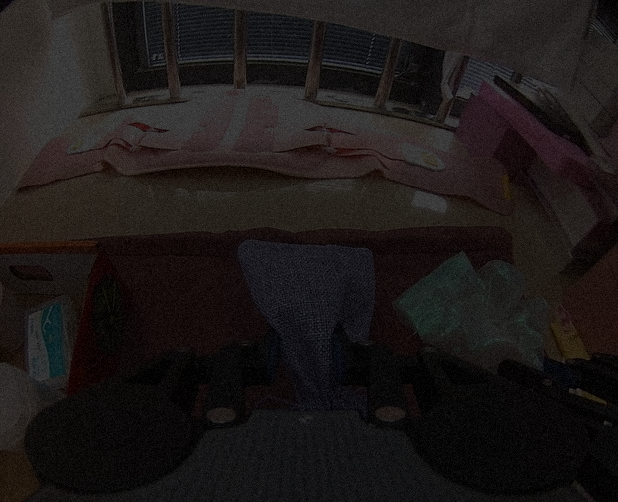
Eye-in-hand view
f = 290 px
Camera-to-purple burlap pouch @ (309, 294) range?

14.0 cm

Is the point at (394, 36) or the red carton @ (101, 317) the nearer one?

the red carton @ (101, 317)

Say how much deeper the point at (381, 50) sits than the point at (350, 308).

30.9 cm

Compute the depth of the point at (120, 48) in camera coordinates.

39.4 cm

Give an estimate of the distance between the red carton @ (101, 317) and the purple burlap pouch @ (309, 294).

14.4 cm

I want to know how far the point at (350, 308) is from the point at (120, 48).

68.3 cm

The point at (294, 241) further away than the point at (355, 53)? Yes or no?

no

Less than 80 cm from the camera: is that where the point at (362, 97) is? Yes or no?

yes

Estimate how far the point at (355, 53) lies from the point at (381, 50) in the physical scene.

5.5 cm

